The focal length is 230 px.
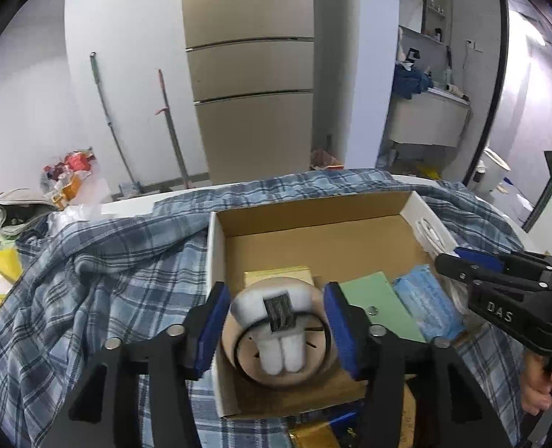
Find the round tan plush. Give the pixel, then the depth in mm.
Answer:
[277, 333], 113 mm

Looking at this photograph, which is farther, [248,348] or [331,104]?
[331,104]

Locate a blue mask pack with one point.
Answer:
(428,303)

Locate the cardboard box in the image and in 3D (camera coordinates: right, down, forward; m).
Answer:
(314, 208), at (0.040, -0.016, 0.235)

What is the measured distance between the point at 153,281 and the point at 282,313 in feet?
0.528

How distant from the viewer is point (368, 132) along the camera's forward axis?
1.142 meters

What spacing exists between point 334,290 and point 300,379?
6.3 cm

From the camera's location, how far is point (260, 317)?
0.113m

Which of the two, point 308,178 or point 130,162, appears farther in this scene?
point 130,162

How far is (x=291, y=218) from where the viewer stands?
9.38 inches

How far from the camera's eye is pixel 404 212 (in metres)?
0.258

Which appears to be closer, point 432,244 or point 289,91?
point 432,244

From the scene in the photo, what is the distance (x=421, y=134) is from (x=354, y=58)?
2.331 ft

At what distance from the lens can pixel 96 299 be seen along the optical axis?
0.530 feet

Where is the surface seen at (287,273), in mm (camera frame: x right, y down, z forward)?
(9, 41, 184)

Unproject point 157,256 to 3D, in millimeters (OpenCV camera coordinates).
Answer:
(-135, 37, 229)

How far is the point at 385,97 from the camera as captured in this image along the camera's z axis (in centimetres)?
98.5

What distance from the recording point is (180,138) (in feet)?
4.385

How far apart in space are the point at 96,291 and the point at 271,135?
0.964 metres

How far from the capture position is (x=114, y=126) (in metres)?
1.131
